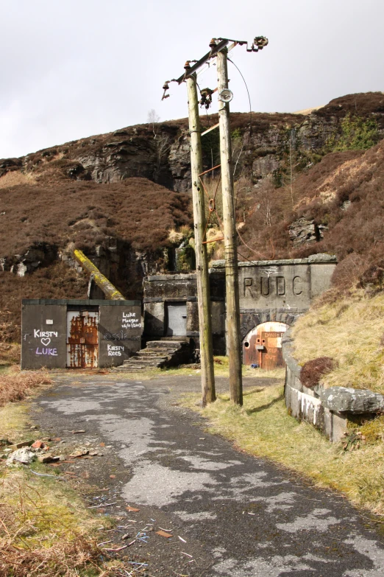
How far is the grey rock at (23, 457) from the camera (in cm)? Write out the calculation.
Endpoints: (7, 458), (36, 456)
True size ≈ 34.8 cm
Size in the image = √((36 − 7)² + (458 − 456)²) = 29 px
Focal length ≈ 480 px
Distance = focal length × true size / size in the image = 480 × 34.8 / 29 = 576.0 cm
